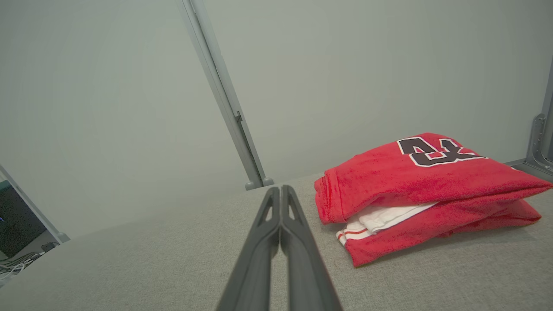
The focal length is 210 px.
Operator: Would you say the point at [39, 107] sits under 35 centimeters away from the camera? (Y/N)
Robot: N
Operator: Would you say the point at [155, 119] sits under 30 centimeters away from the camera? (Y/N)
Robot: N
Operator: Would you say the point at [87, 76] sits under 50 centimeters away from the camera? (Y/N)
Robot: N
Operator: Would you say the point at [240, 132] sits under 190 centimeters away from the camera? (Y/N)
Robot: Y
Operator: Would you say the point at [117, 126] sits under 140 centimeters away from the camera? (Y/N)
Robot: Y
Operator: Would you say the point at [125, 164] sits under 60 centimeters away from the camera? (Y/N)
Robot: N
